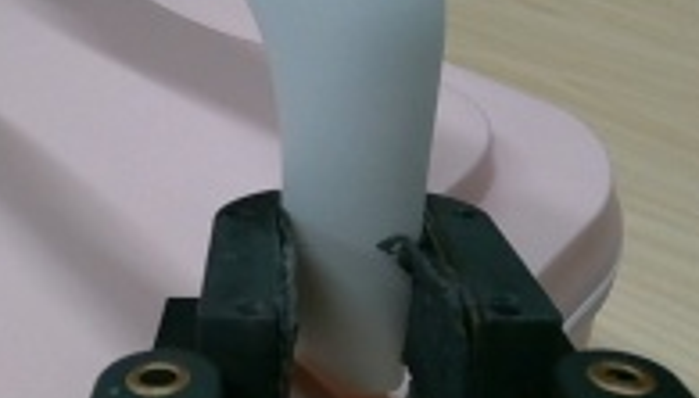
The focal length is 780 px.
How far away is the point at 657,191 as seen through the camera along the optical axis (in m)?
0.351

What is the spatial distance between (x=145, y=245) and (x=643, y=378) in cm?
9.0

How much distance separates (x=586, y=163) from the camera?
0.174 meters

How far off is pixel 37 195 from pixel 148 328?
0.058 metres

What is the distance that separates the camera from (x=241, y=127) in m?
0.172

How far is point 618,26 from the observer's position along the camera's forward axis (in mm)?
448

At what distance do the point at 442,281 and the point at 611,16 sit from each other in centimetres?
41.4

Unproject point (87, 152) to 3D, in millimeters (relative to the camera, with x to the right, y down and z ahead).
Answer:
(-57, -10, 166)

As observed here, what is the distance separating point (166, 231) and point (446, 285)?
0.240 feet

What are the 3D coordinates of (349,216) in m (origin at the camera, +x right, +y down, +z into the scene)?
(0.000, 0.002, 0.090)

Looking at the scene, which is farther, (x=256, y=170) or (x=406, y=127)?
(x=256, y=170)

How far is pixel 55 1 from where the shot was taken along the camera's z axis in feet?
0.695

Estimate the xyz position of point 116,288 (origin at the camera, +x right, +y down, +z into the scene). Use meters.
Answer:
(-0.039, 0.015, 0.126)

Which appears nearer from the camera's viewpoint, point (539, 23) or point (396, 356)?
point (396, 356)

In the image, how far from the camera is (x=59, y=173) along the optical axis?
0.161 meters

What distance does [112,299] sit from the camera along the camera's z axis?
123mm

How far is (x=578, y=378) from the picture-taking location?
2.81 inches

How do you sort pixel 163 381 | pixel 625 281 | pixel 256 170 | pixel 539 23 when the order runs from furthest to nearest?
pixel 539 23
pixel 625 281
pixel 256 170
pixel 163 381

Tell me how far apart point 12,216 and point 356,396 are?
0.284 ft

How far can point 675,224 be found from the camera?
336 mm

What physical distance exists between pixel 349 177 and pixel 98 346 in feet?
0.164

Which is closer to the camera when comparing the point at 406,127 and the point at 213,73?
the point at 406,127

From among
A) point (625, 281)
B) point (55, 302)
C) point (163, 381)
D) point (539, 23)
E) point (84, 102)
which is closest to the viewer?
point (163, 381)
